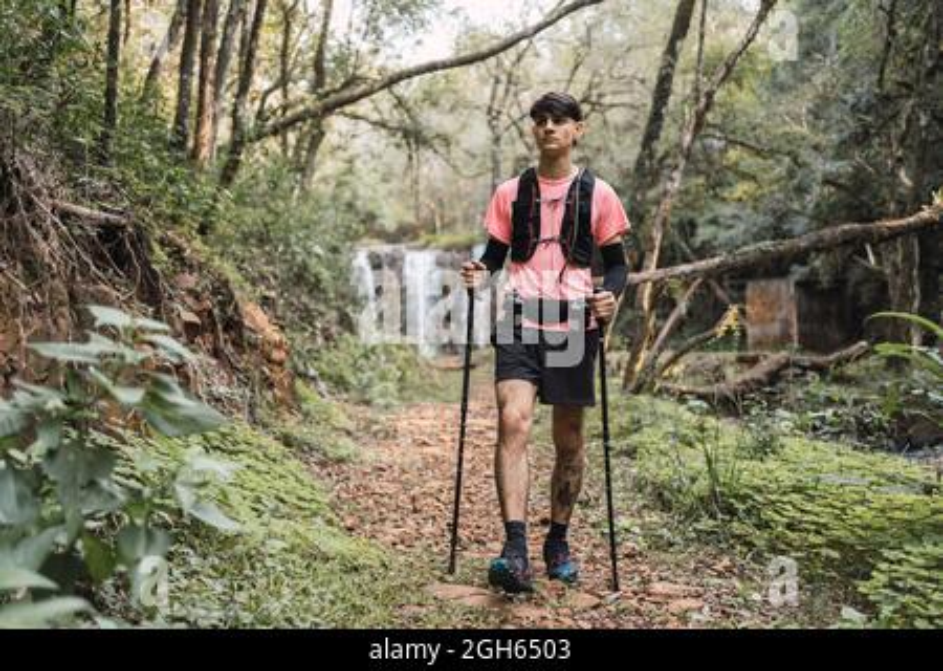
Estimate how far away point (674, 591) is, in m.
4.129
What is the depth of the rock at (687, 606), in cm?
390.2
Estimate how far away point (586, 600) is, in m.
3.967
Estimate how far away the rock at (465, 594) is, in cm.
395.1
